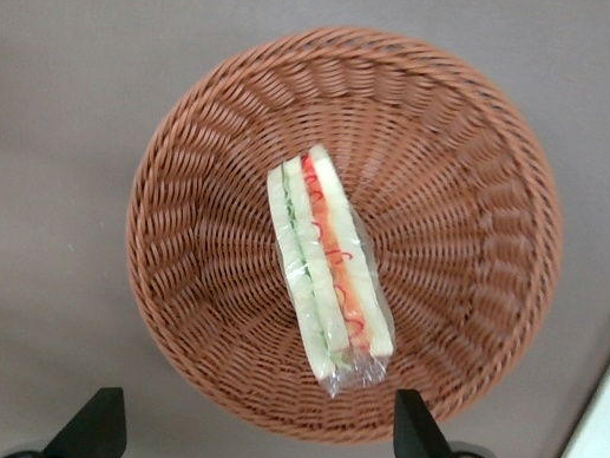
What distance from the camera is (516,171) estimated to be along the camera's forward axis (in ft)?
0.955

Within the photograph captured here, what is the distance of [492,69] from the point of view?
1.068 feet

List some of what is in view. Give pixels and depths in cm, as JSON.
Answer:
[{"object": "sandwich", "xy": [328, 268], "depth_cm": 26.8}, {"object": "basket", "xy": [453, 190], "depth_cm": 33.3}]

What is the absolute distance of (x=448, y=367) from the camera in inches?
13.41

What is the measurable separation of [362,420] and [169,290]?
17.8 cm

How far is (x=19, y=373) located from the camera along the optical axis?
40.8 cm

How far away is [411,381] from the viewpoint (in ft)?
1.154

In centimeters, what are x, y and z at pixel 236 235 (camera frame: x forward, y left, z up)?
(35.2, 5.3, -0.5)

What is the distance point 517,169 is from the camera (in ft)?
0.951

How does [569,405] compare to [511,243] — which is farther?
[569,405]

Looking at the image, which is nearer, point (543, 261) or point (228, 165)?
point (543, 261)

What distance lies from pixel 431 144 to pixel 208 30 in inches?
7.04

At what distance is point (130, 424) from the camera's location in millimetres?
414

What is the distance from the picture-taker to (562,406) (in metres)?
0.382

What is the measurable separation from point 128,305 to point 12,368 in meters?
0.136

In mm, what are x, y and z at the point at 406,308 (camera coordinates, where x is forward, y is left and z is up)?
(357, -79, -63)

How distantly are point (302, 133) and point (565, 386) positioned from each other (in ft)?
0.984

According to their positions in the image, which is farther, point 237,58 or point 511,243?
point 511,243
